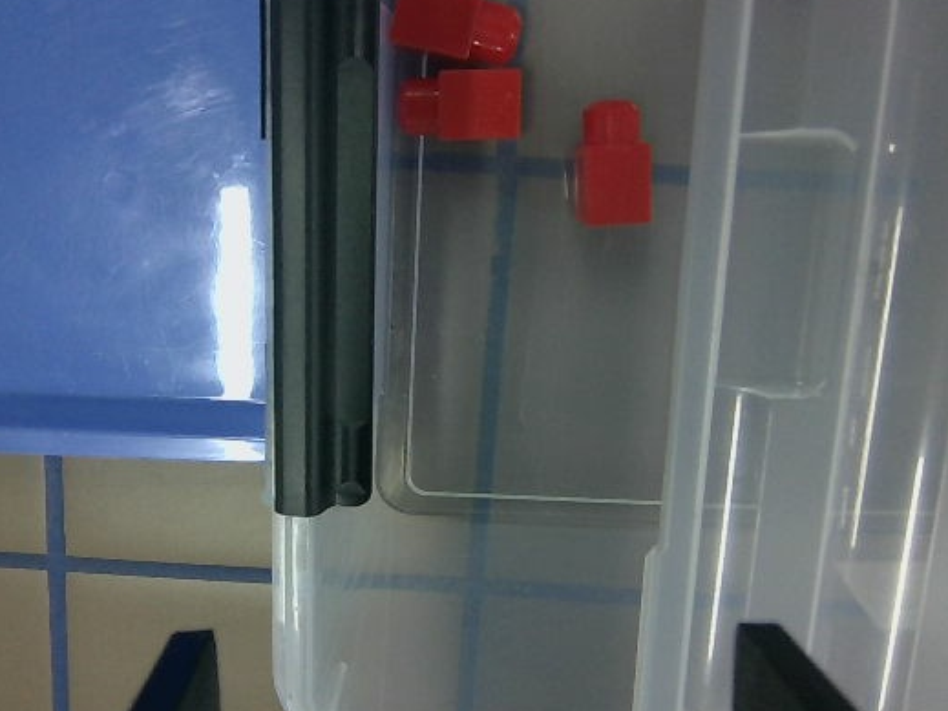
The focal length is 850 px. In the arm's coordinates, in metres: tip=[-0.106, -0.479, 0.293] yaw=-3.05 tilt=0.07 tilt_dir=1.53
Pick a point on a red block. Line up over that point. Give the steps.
Red block: pixel (442, 17)
Where the gripper would land: (436, 350)
Offset right in the picture ≈ 0.005 m
Offset up in the picture ≈ 0.159 m
Picture right, in the arm's axes = (cos(yaw), sin(yaw)) = (cos(-3.05), sin(-3.05)) = (-0.996, -0.091)
Picture up, in the arm's axes = (-sin(yaw), cos(yaw)) = (0.091, -0.996)
Move = offset right × picture right + offset up × picture up = 0.005 × (-0.996, -0.091) + 0.159 × (0.091, -0.996) = (0.009, -0.159) m
Goal = tip + move = (-0.106, -0.479) + (0.009, -0.159) = (-0.097, -0.638) m
Distance to move = √(0.009² + (-0.159)²) = 0.159 m
Already lined up (within 0.02 m)? 0.159 ≥ 0.02, so no
